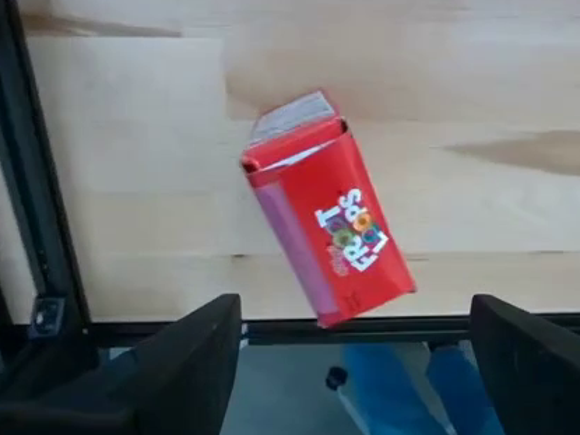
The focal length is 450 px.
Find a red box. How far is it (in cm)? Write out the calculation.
Position in the image: (303, 164)
Edges: (275, 231), (372, 187)
Apparent size = √((372 − 275)² + (231 − 187)²) = 107 px
Actual size ≈ 3.7 cm
Depth = focal length × actual size / apparent size = 450 × 3.7 / 107 = 15.6 cm
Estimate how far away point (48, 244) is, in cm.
27.7
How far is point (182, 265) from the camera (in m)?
0.31
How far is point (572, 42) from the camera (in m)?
0.26
